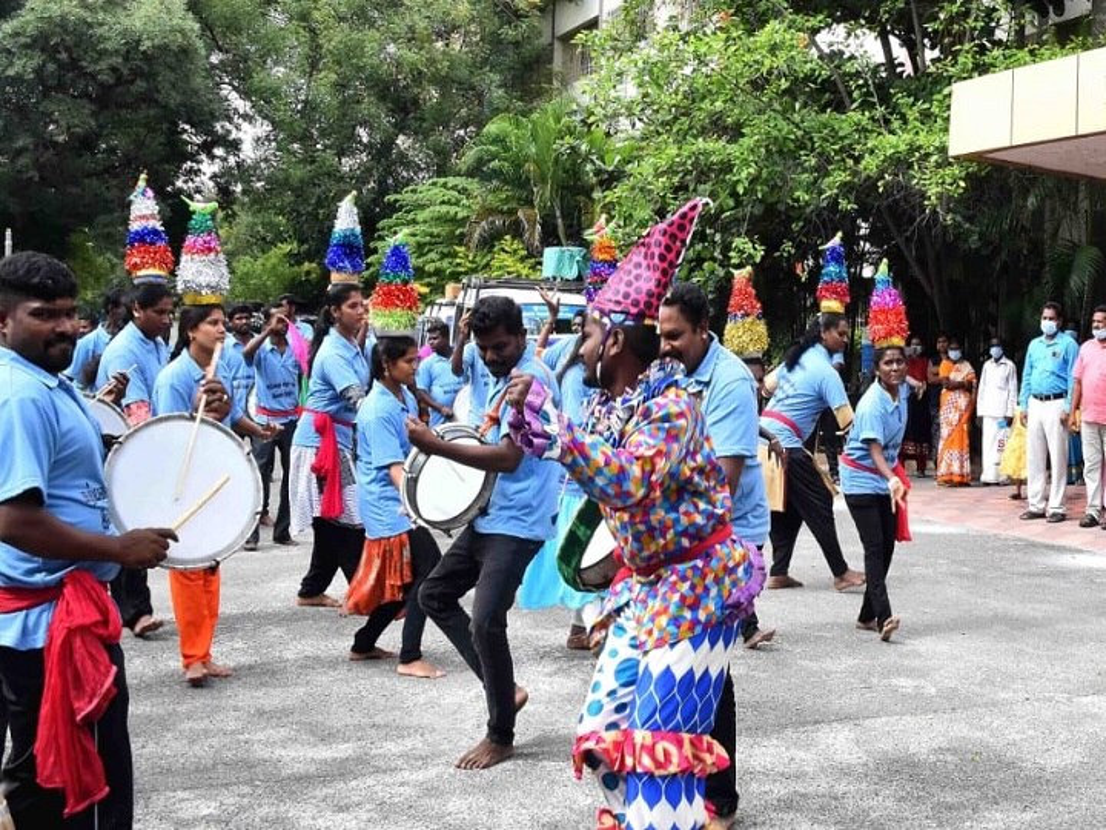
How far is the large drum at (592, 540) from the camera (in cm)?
382.8
